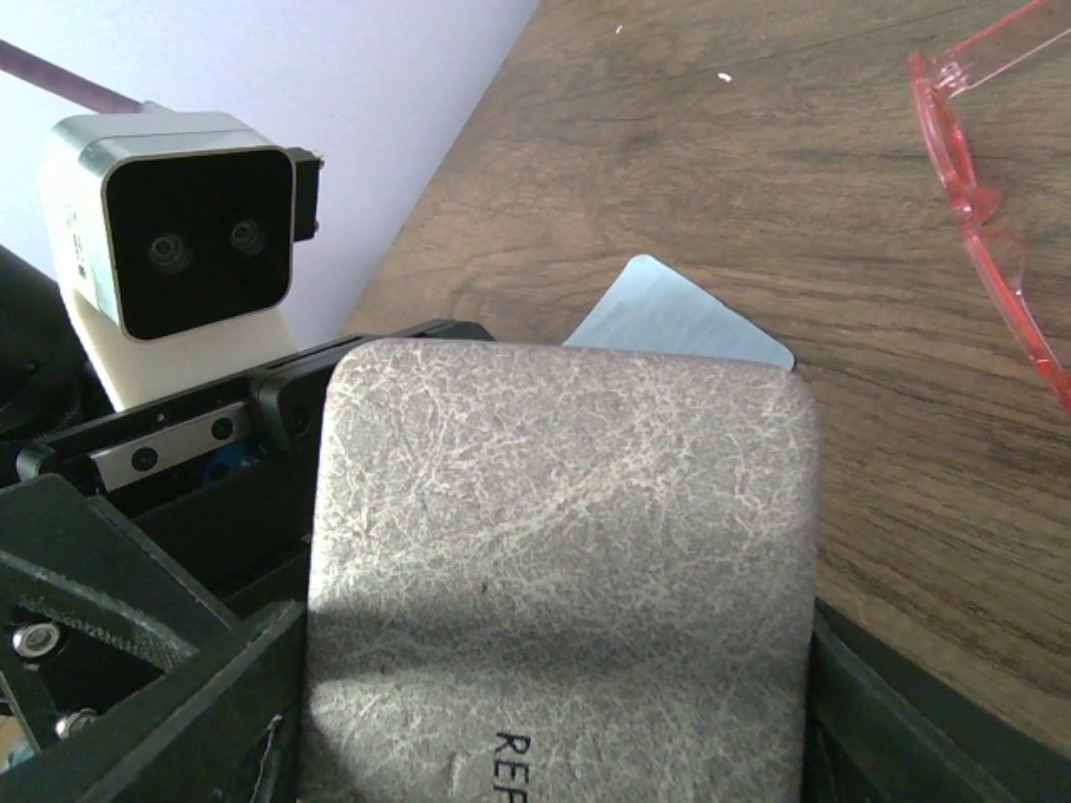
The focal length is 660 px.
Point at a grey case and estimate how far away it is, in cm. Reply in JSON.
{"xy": [563, 586], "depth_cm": 8.1}
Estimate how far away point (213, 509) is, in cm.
16.8
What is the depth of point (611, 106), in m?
0.481
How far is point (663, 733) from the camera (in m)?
0.078
